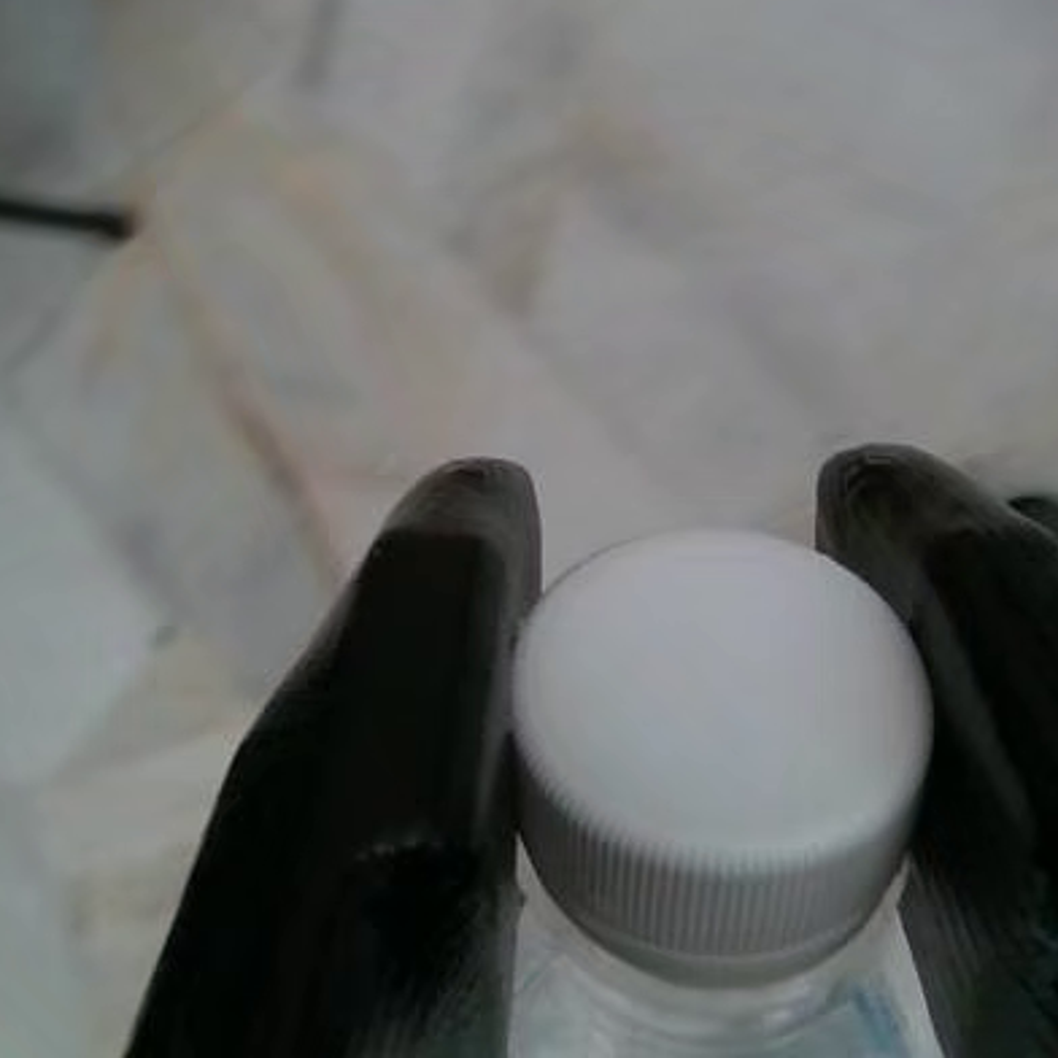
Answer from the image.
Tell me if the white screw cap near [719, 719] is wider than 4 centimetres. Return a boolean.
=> False
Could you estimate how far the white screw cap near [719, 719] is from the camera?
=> 68 millimetres.
